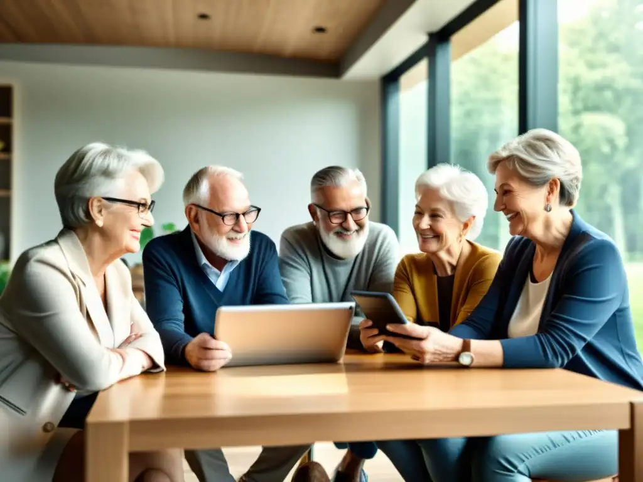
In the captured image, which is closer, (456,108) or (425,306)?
(425,306)

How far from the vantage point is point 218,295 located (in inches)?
85.4

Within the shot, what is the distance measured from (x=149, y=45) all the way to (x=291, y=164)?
5.68 feet

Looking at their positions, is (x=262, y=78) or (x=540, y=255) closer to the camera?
(x=540, y=255)

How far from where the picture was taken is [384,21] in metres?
5.11

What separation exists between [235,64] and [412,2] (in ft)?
8.91

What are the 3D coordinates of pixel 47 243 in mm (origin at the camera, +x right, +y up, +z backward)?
(-654, -7, -1656)

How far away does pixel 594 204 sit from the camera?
127 inches

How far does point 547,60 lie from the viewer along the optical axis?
3.54 meters

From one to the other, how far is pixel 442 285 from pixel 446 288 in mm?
17

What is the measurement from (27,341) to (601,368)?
1.44 metres

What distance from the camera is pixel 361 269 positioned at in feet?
8.56

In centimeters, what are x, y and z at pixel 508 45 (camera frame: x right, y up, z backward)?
(109, 114, -404)

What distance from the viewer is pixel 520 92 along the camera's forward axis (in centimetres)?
359

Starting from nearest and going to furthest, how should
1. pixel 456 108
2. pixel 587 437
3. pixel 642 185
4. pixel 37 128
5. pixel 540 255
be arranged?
pixel 587 437 → pixel 540 255 → pixel 642 185 → pixel 456 108 → pixel 37 128

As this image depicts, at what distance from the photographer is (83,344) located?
150cm

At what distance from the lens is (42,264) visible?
61.7 inches

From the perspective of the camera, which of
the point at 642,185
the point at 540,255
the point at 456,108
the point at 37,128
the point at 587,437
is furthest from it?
the point at 37,128

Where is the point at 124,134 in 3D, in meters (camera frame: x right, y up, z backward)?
(-1.86, 1.00, -6.52)

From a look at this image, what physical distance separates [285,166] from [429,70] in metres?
2.00

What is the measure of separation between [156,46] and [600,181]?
4.65 meters

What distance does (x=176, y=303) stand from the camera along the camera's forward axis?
2051mm

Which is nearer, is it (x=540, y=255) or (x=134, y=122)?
(x=540, y=255)
